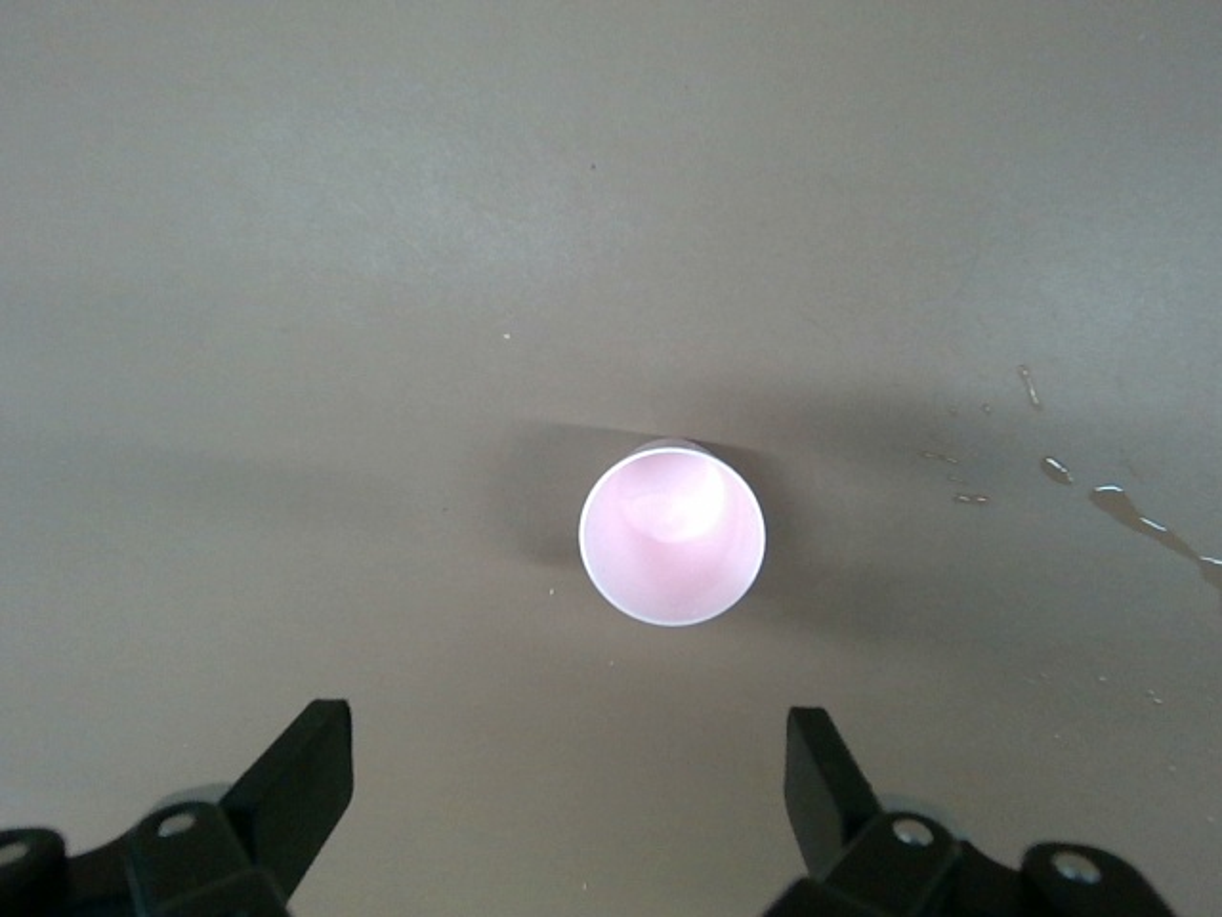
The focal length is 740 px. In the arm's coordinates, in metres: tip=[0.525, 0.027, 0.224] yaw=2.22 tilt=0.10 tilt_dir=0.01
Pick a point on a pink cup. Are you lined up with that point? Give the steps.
Pink cup: pixel (673, 520)
Where the gripper would land: (624, 510)
Gap right in the picture: about 0.025 m
Gap up in the picture: about -0.007 m
Picture right, in the arm's axes = (cos(yaw), sin(yaw)) = (cos(2.22), sin(2.22)) = (-0.605, 0.797)
Picture up, in the arm's axes = (-sin(yaw), cos(yaw)) = (-0.797, -0.605)
Move = gap right * picture right + gap up * picture up = 0.025 * (-0.605, 0.797) + (-0.007) * (-0.797, -0.605) = (-0.010, 0.024) m
Target = tip + move = (0.525, 0.027) + (-0.010, 0.024) = (0.515, 0.051) m
Length of the move = sqrt((-0.010)^2 + 0.024^2) = 0.026 m
Lined up (within 0.02 m)? 0.026 >= 0.02, so no
